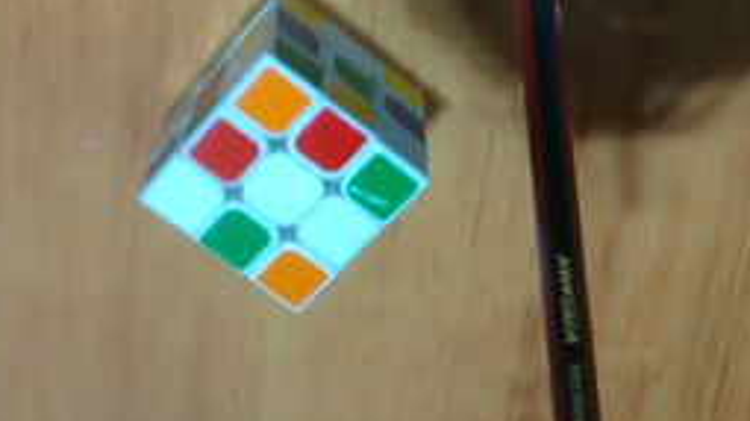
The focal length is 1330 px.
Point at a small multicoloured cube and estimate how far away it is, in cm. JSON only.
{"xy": [289, 172], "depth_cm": 34.2}
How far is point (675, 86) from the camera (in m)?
0.389
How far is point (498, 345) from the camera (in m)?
0.437
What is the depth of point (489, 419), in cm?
45.3
